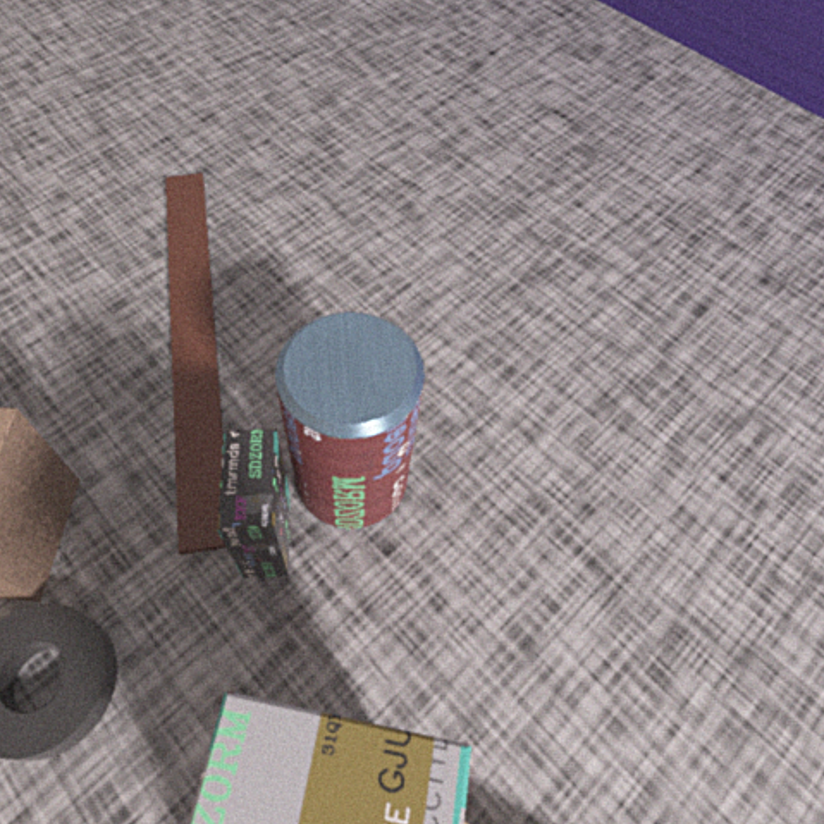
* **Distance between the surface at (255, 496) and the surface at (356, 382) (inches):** 2.8
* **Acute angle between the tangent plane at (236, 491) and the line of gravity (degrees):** 90
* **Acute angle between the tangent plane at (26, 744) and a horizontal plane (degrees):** 0
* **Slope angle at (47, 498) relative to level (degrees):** 90
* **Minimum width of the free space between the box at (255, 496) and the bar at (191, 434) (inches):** 0.3
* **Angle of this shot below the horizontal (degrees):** 61
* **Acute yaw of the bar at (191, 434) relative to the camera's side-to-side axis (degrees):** 78
